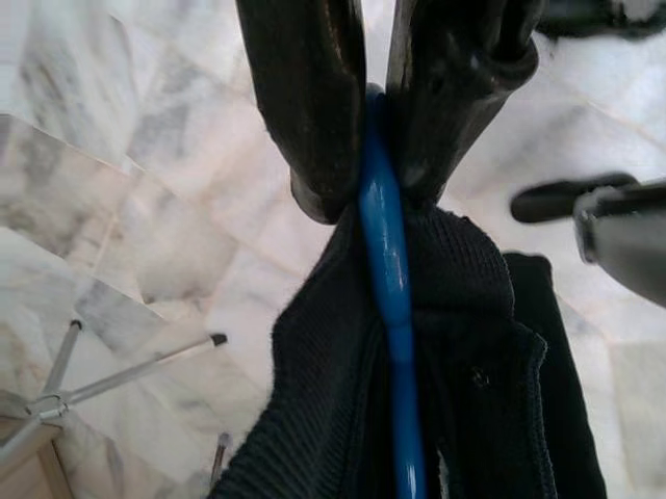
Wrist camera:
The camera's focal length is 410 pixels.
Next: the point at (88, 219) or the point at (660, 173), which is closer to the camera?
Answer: It looks like the point at (660, 173) is nearer.
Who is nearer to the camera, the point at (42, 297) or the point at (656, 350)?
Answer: The point at (656, 350), I think.
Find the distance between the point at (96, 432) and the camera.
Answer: 1.094m.
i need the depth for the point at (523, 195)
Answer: Around 0.639m.
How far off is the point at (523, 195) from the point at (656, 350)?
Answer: Approximately 0.354m.
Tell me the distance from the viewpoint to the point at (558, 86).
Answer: Around 0.592m.
